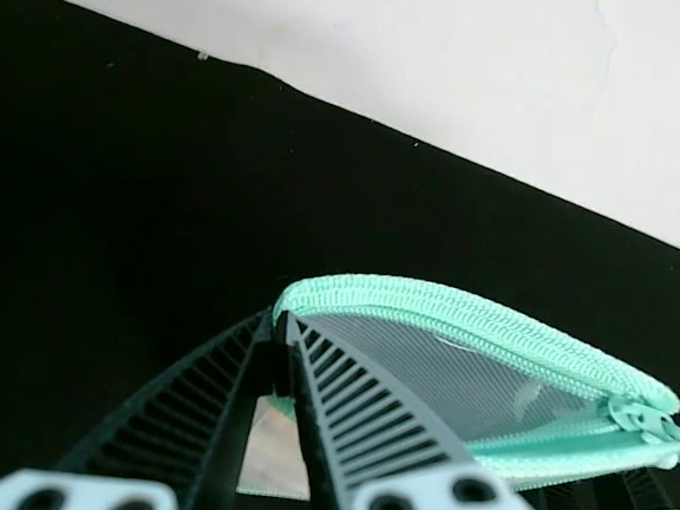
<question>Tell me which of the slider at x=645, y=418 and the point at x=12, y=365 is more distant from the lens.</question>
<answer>point at x=12, y=365</answer>
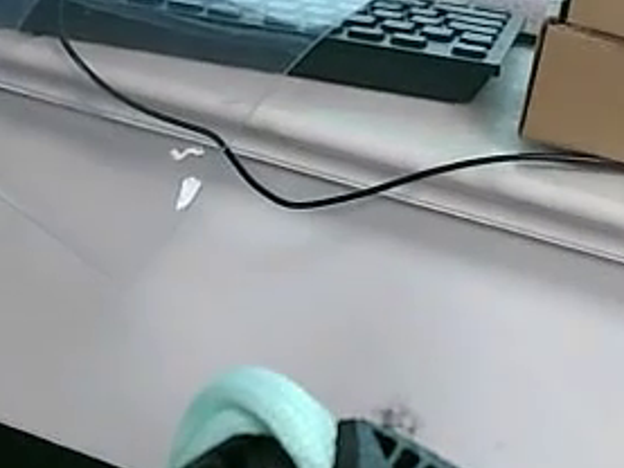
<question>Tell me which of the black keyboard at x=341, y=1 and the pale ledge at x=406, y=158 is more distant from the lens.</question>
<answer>black keyboard</answer>
